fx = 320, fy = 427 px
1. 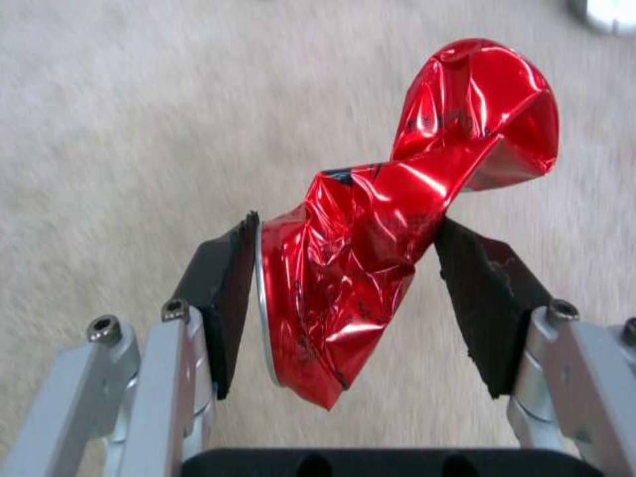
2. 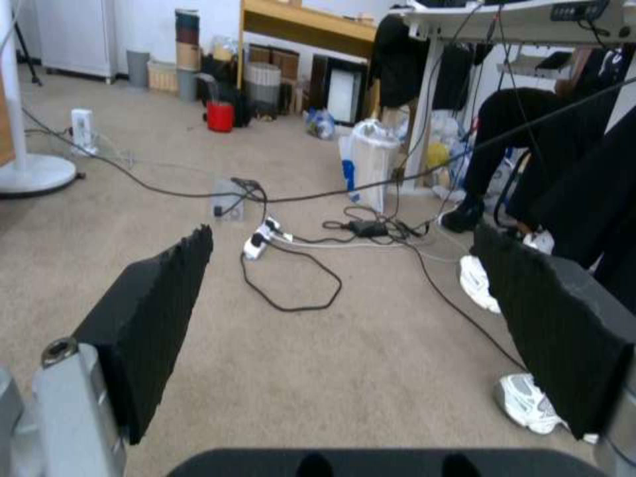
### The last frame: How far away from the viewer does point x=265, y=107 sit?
317.9 centimetres

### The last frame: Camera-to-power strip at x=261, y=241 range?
113.2 centimetres

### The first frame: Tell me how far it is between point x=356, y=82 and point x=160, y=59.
36.4 centimetres

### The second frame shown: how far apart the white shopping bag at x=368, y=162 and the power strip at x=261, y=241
73.8 centimetres

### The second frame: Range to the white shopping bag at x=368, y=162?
163.3 centimetres

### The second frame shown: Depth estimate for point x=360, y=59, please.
367.2 centimetres

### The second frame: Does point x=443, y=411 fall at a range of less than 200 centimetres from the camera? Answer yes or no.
yes

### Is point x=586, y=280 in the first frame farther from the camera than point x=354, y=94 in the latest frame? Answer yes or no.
no

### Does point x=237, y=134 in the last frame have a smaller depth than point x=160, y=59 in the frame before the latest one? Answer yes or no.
no

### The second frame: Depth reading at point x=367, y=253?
130.2 centimetres

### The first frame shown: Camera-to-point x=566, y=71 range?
52.7 centimetres

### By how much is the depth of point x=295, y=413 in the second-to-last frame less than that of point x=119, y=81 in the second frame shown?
326.4 centimetres

